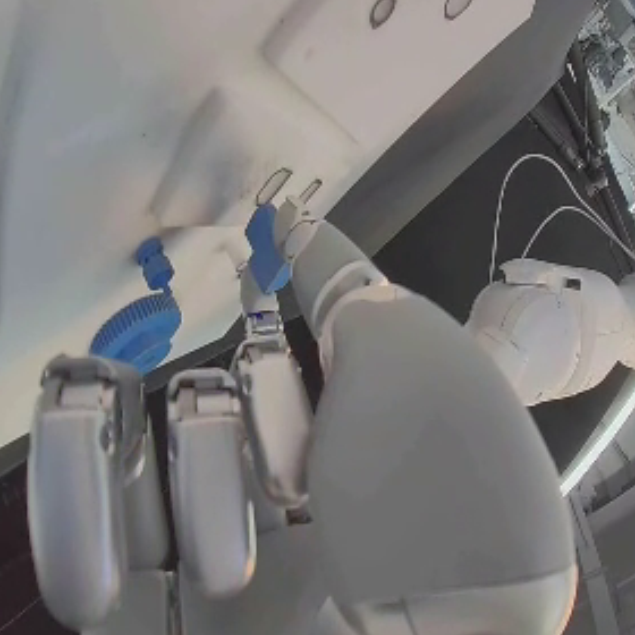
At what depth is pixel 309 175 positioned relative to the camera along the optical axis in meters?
0.170

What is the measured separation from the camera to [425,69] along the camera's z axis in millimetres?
149

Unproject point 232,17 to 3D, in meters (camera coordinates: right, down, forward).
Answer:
(-0.026, -0.070, 0.072)

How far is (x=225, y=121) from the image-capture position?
100 mm

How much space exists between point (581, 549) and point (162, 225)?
3021 millimetres

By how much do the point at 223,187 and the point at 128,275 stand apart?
59 millimetres

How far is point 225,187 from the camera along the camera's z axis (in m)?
0.129

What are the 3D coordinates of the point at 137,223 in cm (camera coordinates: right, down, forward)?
(-7.5, -3.2, 11.3)

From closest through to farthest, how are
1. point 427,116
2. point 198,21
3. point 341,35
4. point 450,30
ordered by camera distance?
point 198,21
point 341,35
point 450,30
point 427,116

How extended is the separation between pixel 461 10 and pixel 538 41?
210mm

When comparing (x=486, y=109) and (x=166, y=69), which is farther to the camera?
(x=486, y=109)

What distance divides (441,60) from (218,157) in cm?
13.7

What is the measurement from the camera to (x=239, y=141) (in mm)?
113

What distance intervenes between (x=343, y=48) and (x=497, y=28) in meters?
0.141

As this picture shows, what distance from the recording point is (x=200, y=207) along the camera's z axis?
0.127 m

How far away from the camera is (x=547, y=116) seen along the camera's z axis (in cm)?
50.6

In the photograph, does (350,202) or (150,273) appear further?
(350,202)

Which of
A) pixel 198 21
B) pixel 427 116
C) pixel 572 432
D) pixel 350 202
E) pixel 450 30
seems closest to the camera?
pixel 198 21

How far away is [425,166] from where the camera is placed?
1.160ft

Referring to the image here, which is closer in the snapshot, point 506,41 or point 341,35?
point 341,35

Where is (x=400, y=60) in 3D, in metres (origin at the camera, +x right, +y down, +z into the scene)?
(0.039, -0.102, 0.127)

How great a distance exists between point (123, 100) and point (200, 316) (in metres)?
0.192

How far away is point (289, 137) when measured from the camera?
13.3cm
